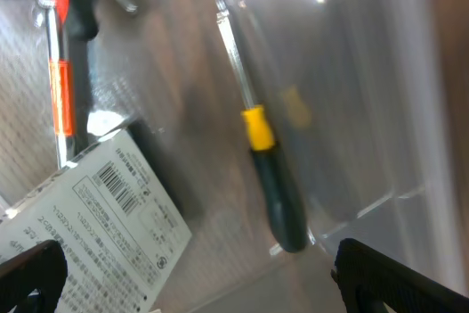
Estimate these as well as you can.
Prompt: How far does the camera sit from the screwdriver seen at (283, 201)? A rough figure will do. Answer in a sentence.
Response: In this image, the depth of the screwdriver seen at (283, 201) is roughly 0.19 m.

Prompt: Which way, and how far, should the hand shift sideways to be centered on the screwdriver seen at (283, 201)? A rough figure will do. Answer in a sentence.
Response: Taken left-right from the claw, the screwdriver seen at (283, 201) is located 0.06 m to the right.

